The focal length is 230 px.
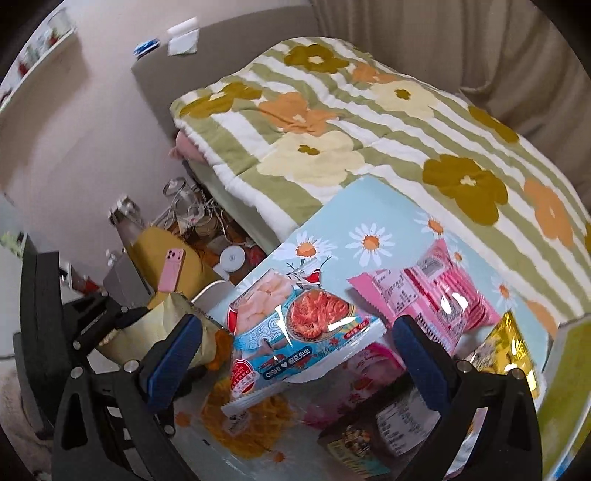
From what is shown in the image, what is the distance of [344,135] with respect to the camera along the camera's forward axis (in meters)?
0.56

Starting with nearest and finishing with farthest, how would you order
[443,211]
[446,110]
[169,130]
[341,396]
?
1. [341,396]
2. [443,211]
3. [446,110]
4. [169,130]

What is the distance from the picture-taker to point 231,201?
588 millimetres

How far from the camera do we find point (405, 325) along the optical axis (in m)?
0.09

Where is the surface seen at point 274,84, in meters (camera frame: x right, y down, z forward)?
(-0.079, -0.622, 0.674)

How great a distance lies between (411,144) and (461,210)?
0.23 m

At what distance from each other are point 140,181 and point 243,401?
1.16m

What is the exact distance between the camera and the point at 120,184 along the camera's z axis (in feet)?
2.72

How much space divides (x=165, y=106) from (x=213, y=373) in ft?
3.54

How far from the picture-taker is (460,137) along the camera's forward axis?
1.713 feet

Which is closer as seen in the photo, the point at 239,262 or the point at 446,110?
the point at 446,110

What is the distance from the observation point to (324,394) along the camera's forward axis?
0.522 feet

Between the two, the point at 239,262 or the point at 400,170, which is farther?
the point at 239,262

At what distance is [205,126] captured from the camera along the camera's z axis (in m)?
0.58

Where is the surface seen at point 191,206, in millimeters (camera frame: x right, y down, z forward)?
(-507, -226, 1016)

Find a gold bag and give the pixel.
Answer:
(513, 352)

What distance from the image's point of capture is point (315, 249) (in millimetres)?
224

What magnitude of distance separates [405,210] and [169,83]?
106.4cm

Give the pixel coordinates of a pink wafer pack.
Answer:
(432, 296)
